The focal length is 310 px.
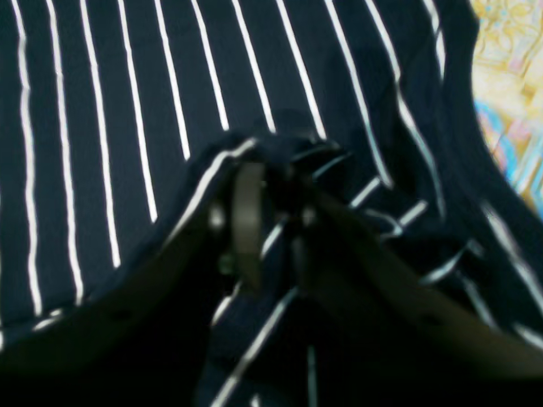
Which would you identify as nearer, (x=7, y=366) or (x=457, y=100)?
(x=7, y=366)

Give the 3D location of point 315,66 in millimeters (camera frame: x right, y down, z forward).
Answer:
(27, -85, 192)

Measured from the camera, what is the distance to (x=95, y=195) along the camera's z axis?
197 mm

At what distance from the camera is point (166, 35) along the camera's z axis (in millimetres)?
216

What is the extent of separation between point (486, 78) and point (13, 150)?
0.307 meters

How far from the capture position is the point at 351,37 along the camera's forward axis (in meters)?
0.192

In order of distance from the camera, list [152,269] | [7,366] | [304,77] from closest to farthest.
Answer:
[7,366] < [152,269] < [304,77]

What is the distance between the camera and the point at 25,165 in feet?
0.692

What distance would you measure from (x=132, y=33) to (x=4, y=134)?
0.383 ft

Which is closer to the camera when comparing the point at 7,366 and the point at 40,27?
the point at 7,366

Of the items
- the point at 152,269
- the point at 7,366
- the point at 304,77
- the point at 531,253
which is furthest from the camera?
the point at 304,77

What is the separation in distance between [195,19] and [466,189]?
0.669 feet

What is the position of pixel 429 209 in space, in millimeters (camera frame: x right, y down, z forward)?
(82, 3, 160)

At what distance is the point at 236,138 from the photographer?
0.611ft

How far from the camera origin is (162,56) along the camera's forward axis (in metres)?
0.213

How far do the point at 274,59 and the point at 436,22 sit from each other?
9.9cm

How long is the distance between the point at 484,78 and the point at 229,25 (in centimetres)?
16.1

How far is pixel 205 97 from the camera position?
200 millimetres

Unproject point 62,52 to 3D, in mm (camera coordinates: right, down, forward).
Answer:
(-155, -112, 229)

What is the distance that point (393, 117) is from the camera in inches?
6.92

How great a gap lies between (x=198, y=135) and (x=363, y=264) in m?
0.152

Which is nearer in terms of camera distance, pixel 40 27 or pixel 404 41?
pixel 404 41

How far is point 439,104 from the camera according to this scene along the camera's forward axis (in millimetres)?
172
